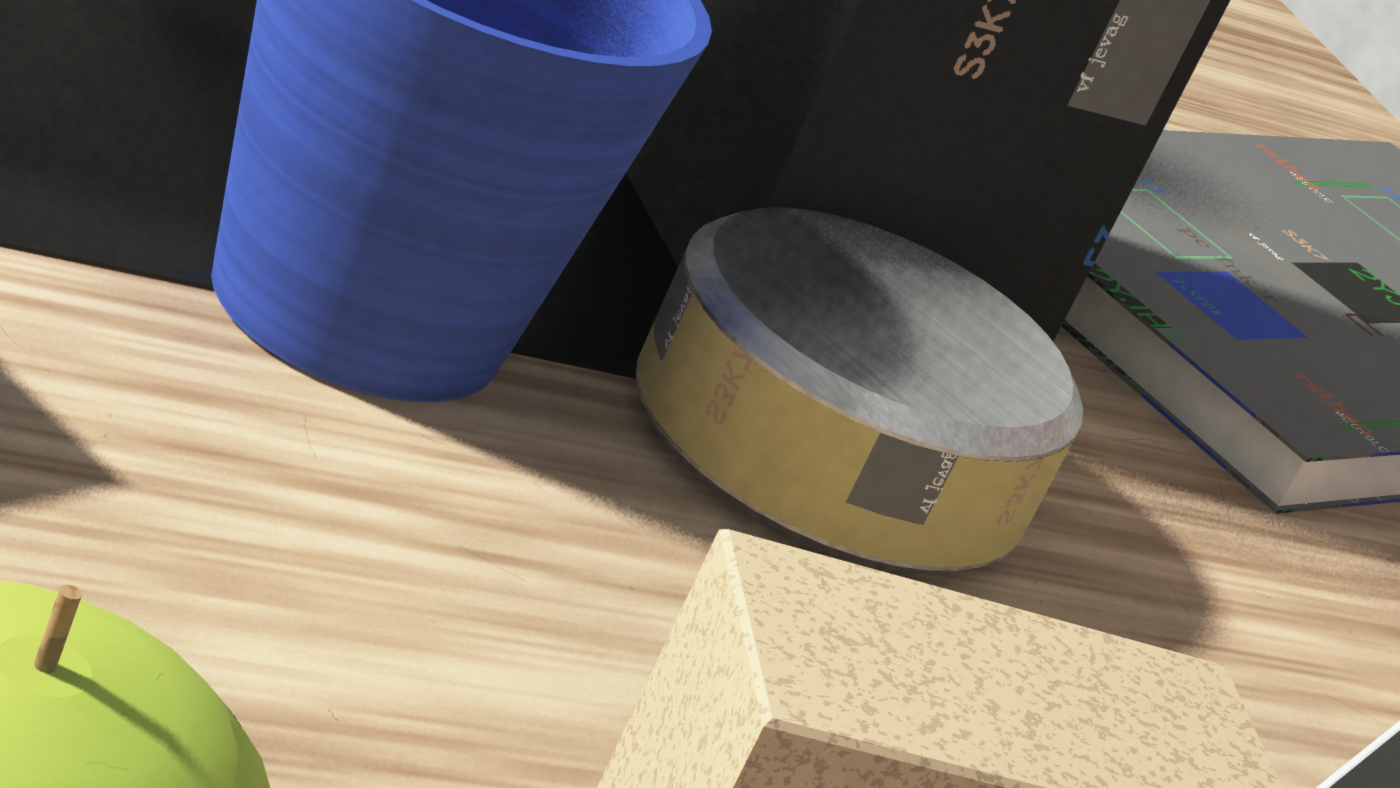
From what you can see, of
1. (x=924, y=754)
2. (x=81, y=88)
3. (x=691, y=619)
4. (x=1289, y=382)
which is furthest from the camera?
(x=1289, y=382)

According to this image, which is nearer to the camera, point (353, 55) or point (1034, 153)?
point (353, 55)

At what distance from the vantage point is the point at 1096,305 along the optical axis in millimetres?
673

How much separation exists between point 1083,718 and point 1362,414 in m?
0.35

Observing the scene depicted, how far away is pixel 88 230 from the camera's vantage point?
1.745 feet

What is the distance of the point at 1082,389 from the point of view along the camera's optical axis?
0.65 m

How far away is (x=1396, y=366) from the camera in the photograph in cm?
69.8

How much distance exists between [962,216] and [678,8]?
0.10 metres

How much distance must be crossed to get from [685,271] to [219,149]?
10.6 centimetres

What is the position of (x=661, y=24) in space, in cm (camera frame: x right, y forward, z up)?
(-0.7, 53.1, 6.9)

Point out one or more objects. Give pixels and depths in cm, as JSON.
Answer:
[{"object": "book", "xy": [1262, 309], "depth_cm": 69.6}]

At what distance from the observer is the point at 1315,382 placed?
0.67 meters

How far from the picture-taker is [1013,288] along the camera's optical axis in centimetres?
61.7

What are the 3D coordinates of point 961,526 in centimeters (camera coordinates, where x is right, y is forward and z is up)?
(4.9, 53.5, -2.5)

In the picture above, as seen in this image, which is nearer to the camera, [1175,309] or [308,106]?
[308,106]

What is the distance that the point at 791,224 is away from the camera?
57.2cm

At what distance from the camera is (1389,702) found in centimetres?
57.7

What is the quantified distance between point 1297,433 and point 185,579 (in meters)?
0.29
